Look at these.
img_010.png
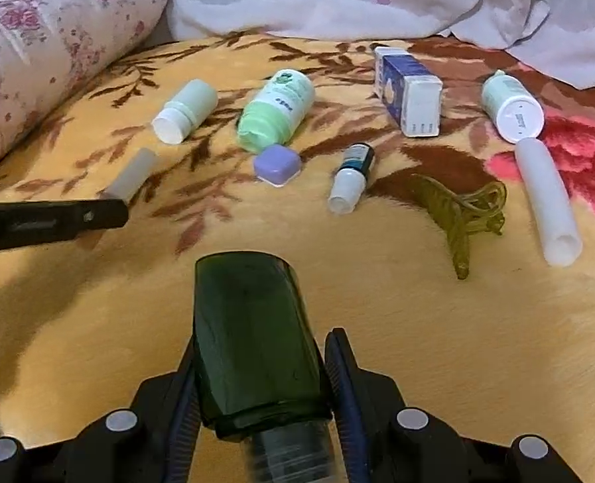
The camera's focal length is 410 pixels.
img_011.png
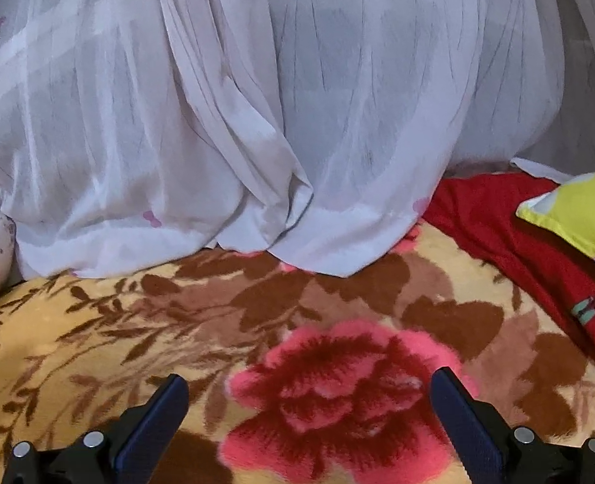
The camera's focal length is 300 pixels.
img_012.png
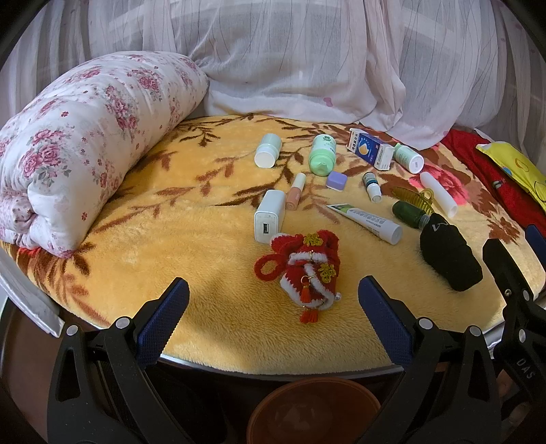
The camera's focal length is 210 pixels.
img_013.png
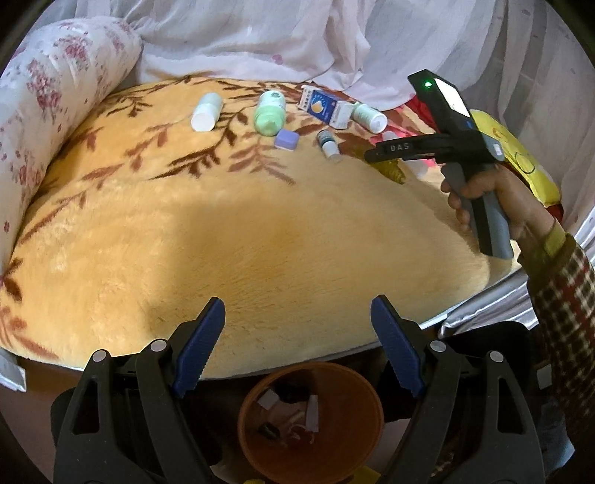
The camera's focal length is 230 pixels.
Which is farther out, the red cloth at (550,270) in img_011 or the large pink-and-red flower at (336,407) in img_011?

the red cloth

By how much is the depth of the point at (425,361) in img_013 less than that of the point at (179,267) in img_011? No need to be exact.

35cm

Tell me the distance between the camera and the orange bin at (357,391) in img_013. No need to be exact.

35cm

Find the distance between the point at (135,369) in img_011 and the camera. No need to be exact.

25cm

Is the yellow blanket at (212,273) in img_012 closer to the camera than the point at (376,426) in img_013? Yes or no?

yes

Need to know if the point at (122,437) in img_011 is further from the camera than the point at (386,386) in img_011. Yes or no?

no

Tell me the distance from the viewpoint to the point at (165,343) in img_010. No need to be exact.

19cm

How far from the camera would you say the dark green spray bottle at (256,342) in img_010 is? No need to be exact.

10cm

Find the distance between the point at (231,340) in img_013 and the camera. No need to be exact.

13cm

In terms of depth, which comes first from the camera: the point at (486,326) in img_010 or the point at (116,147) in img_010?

the point at (486,326) in img_010

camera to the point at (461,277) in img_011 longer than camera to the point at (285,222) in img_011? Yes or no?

no

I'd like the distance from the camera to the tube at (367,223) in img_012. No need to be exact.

23cm

